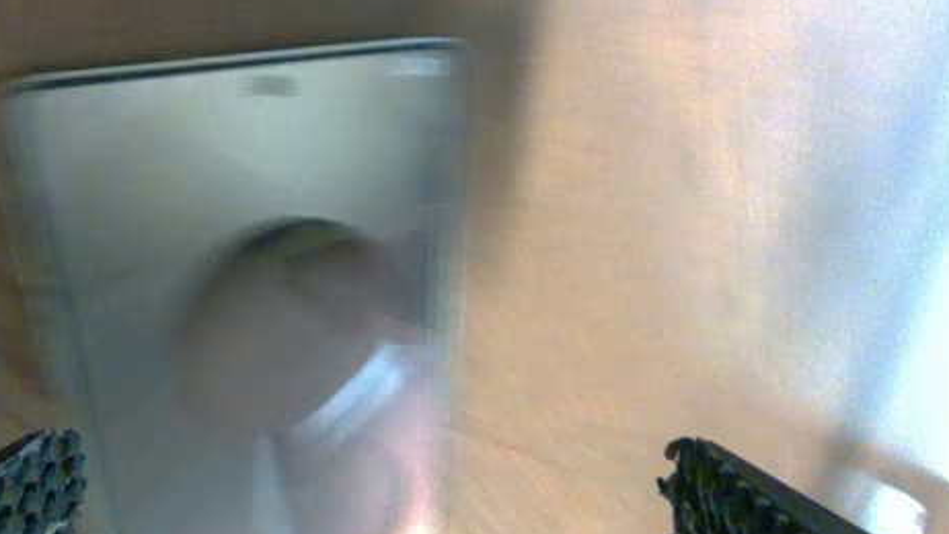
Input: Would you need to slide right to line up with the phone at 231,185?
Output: Nope.
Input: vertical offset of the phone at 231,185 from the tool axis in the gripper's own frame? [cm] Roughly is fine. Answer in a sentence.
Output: The up/down move of the end effector in its own frame that lines it up with the phone at 231,185 is 3 centimetres up.
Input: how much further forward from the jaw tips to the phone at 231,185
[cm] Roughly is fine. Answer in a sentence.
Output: In the gripper's forward direction, the gap from the tips to the phone at 231,185 measures 4 centimetres.
